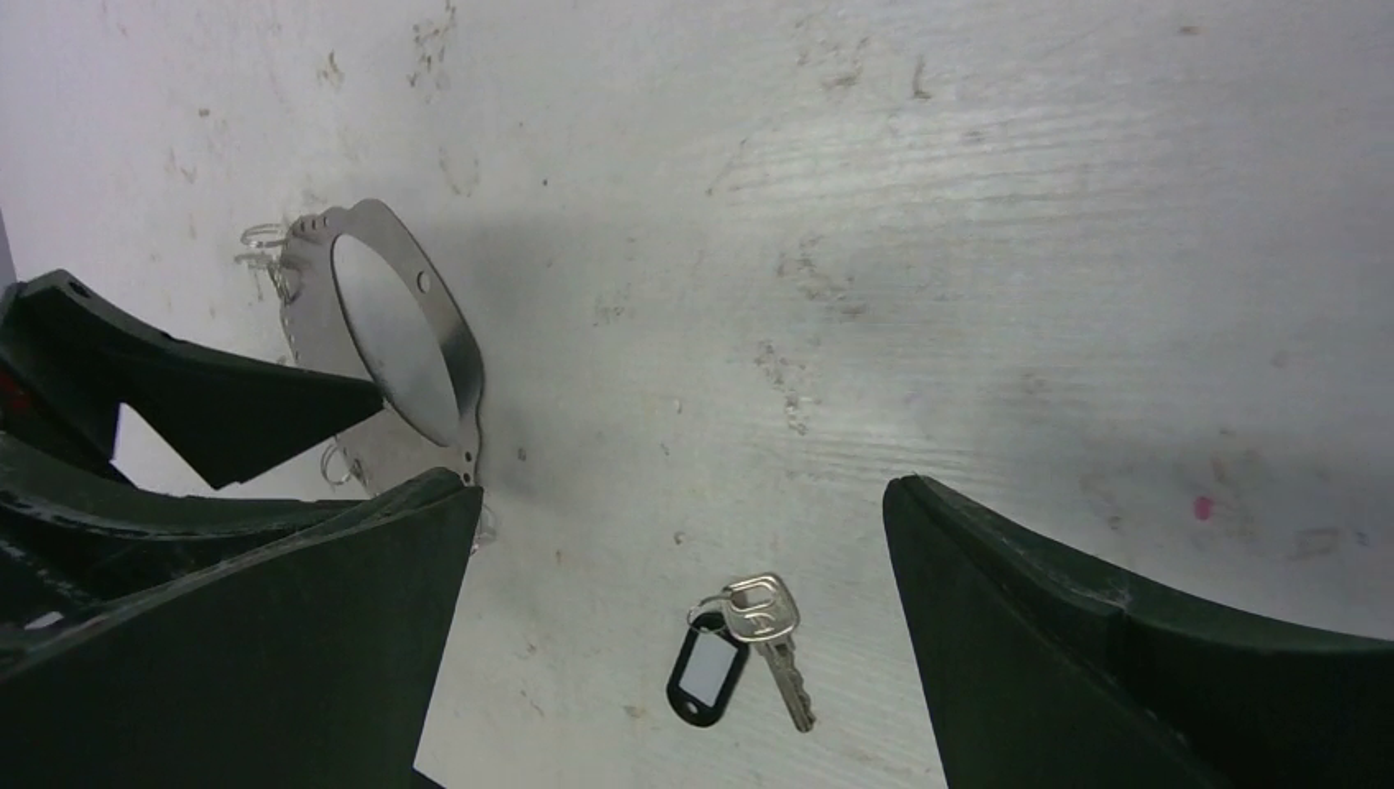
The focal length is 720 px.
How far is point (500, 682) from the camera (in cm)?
32.1
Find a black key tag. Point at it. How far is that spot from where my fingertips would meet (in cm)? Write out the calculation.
Where the fingertips would meet: pixel (677, 480), depth: about 14.9 cm
Black key tag: pixel (714, 656), depth: about 24.4 cm
Ahead = object depth - fingertip depth = 24.4 - 14.9 = 9.5 cm
Right of the fingertips: about 1.1 cm
Down from the fingertips: about 7.2 cm
Distance = sqrt(ahead^2 + right^2 + down^2) = sqrt(9.5^2 + 1.1^2 + 7.2^2) = 12.0 cm
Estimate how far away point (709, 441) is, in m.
0.231
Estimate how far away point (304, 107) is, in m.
0.322
